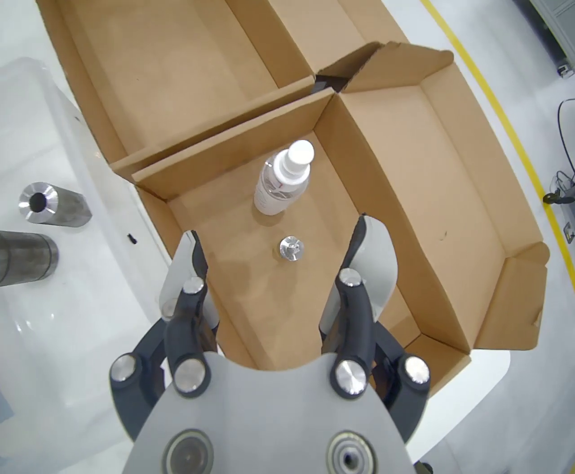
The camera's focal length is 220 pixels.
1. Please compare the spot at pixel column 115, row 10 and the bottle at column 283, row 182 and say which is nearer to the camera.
It's the bottle at column 283, row 182.
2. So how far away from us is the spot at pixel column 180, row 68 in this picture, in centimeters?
Its depth is about 25.5 cm.
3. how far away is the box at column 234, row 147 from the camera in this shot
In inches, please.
Estimated at 8.4 in.
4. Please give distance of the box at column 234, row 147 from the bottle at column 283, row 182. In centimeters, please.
About 9.4 cm, straight-line.
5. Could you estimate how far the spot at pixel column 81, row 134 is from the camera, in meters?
Maybe 0.167 m.
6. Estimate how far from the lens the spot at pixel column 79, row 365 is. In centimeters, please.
It's 21.7 cm away.
